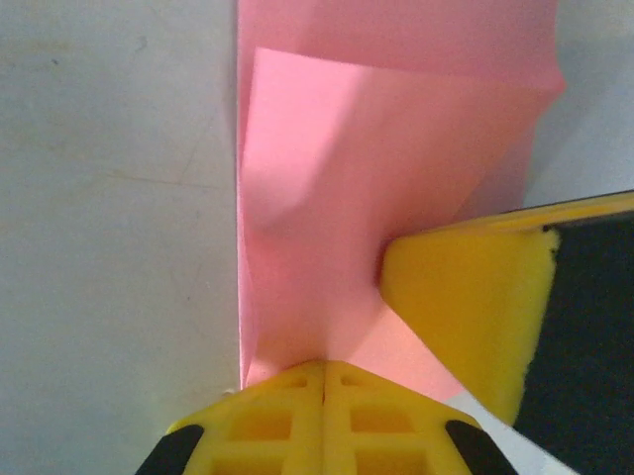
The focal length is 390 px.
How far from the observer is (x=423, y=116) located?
0.298ft

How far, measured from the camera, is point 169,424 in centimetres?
7.4

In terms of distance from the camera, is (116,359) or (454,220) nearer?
(116,359)

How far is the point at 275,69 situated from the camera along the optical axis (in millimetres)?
67

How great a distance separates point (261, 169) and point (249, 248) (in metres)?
0.015

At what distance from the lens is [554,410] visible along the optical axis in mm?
60

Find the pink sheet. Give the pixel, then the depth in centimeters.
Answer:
(376,168), 8.5 centimeters

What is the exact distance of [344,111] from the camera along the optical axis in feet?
0.254

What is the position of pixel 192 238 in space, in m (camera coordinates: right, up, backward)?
(-0.021, 0.000, -0.067)

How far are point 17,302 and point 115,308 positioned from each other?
1.3 cm

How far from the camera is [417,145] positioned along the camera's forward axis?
0.301 feet

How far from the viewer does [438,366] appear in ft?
0.409

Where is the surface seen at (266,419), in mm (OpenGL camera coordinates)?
(-9, -34, -72)

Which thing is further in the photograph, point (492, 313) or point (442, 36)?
point (442, 36)

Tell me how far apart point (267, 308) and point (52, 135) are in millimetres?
46

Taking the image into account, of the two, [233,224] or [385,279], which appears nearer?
[233,224]

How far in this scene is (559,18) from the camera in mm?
112

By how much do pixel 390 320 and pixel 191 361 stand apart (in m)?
0.052
